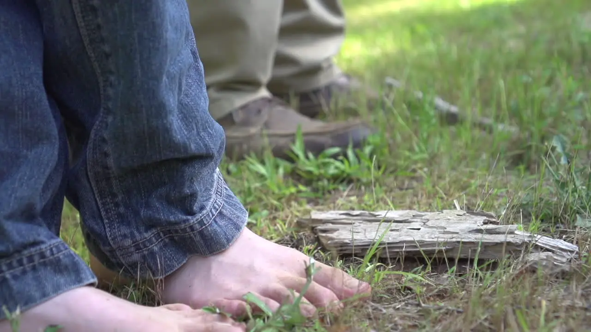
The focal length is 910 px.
The jeans cuff at (180, 240) — depth? A rough figure will do. Tell me briefly.

About 0.80 meters from the camera.

Which would the camera see as farther away: the dry stick at (455, 111) or the weathered wood plank at (432, 235)? Answer in a sentence.

The dry stick is further away.

i need the depth for point (165, 46)
A rough figure will do. Tell me briefly.

Maybe 0.75 meters.

What distance is the brown leather shoe at (284, 130) from the camera at? A rough figure will do. Answer in a sentence.

It's about 1.27 meters away.

How much larger is the depth of point (251, 154) than that of point (238, 279)? A rough figure will do. Answer in a sentence.

Point (251, 154) is farther by 0.42 meters.

